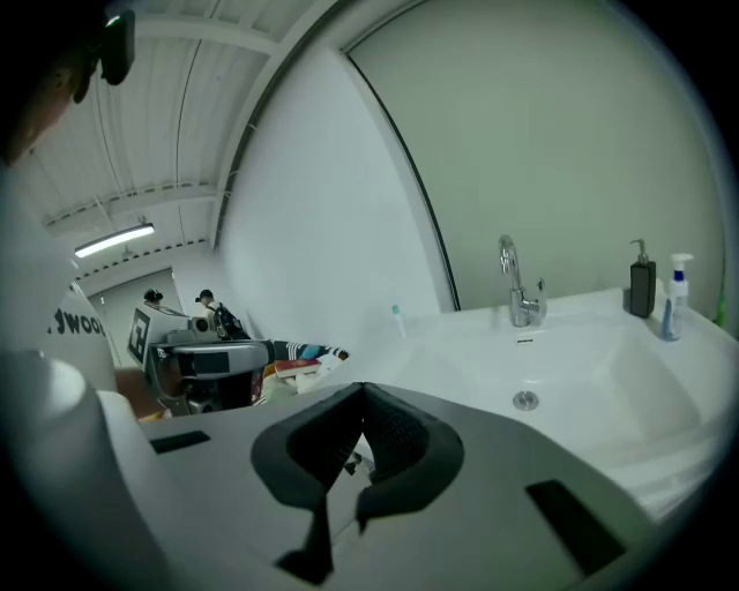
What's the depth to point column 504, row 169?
I'd estimate 46 centimetres.

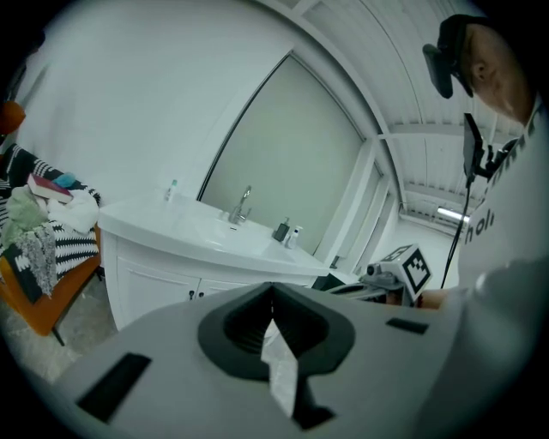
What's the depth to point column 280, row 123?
I'd estimate 105 centimetres.

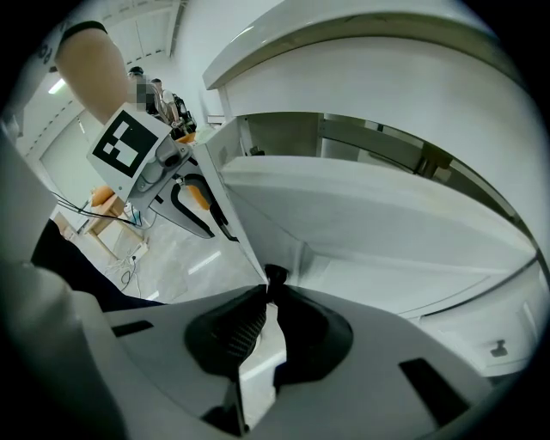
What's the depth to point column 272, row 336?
I'd estimate 46 centimetres.

